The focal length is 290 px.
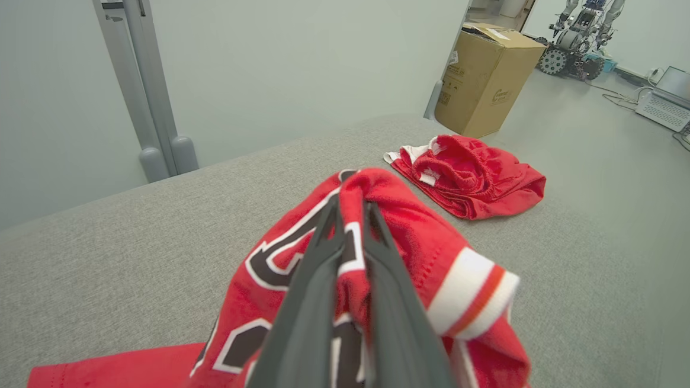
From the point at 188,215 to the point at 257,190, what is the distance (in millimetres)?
63

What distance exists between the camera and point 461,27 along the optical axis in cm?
85.6

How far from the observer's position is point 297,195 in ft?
0.908

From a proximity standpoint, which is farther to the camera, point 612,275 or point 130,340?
point 612,275

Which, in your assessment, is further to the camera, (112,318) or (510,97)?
(510,97)

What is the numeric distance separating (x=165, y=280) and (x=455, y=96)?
1.034m

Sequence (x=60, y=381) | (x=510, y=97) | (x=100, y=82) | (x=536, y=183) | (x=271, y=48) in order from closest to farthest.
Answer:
(x=60, y=381) < (x=536, y=183) < (x=100, y=82) < (x=271, y=48) < (x=510, y=97)

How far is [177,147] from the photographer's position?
578 mm

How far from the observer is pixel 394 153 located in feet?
1.193

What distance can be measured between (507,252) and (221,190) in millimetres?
278

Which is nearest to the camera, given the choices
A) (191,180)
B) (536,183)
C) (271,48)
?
(191,180)

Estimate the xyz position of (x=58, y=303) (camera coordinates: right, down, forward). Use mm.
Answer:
(-196, 75, 185)

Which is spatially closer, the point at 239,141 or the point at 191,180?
the point at 191,180

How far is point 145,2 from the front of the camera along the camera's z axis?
15.64 inches

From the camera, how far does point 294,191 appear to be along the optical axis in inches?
10.99

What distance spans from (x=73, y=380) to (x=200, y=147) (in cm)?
53.5

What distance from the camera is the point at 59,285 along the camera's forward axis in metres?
0.195

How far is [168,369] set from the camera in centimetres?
16.3

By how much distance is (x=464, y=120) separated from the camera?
101.6 centimetres

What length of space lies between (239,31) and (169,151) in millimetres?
272

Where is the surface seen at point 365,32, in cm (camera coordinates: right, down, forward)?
(4.9, -38.1, 67.1)

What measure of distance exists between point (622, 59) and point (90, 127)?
3.402 meters

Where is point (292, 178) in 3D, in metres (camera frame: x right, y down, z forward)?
(-0.053, -0.015, 0.291)
